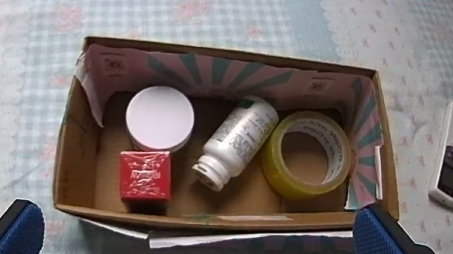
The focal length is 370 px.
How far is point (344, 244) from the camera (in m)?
0.36
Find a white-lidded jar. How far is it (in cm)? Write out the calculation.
Location: (158, 113)
Opposite edges: (125, 118), (194, 118)
Span in pixels = 194 - 125 = 69 px
Actual span: about 6.9 cm
Depth = focal length * actual span / span in pixels = 370 * 6.9 / 69 = 37.0 cm
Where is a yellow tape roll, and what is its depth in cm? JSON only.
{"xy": [311, 124], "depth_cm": 41.6}
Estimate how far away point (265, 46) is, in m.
0.49
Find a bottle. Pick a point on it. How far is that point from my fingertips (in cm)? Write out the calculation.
Where the fingertips would meet: at (200, 196), depth: about 13.1 cm
Bottle: at (231, 147), depth: about 37.6 cm
Forward = object depth - fingertip depth = 37.6 - 13.1 = 24.5 cm
Right of the fingertips: about 3.1 cm
Down from the fingertips: about 1.4 cm
Distance = sqrt(forward^2 + right^2 + down^2) = sqrt(24.5^2 + 3.1^2 + 1.4^2) = 24.7 cm
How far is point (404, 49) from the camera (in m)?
0.52
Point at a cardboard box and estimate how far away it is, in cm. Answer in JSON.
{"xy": [115, 69], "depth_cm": 39.8}
